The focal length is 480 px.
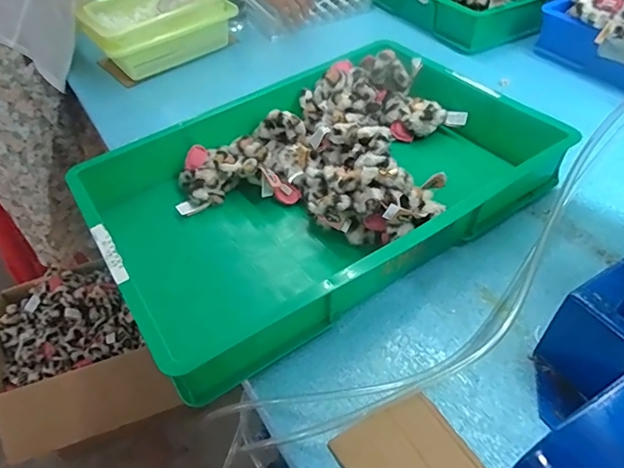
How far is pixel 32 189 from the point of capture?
1.078 meters

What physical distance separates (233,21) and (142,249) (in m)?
0.683

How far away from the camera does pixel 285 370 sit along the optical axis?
492mm

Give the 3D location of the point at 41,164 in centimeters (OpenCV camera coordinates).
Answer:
(-65.1, -16.6, 110.5)

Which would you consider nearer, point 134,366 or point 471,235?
point 471,235

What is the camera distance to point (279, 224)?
64.1 centimetres

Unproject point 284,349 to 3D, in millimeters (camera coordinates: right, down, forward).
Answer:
(-30, 120, 495)

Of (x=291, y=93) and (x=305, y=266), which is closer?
(x=305, y=266)

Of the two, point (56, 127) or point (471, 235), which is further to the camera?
point (56, 127)

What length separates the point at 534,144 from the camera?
64.0 cm

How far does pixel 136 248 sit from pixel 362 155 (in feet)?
1.035

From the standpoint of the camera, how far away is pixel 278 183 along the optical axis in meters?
0.643

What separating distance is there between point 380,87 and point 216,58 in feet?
1.354

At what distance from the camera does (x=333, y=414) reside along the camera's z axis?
461 mm

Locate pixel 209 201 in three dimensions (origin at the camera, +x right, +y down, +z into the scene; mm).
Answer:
(-144, -46, 655)

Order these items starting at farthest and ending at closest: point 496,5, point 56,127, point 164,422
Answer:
point 164,422 > point 56,127 > point 496,5

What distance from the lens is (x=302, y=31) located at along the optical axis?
3.444ft

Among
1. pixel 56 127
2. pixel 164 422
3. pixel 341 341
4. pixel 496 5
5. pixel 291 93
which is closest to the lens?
pixel 341 341

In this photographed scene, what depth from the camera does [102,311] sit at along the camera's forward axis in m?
1.063

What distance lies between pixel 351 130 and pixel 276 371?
31.9 centimetres

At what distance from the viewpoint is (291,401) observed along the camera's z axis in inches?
18.42

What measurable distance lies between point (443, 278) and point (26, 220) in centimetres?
105.5

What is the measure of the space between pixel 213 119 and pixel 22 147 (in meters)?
0.622
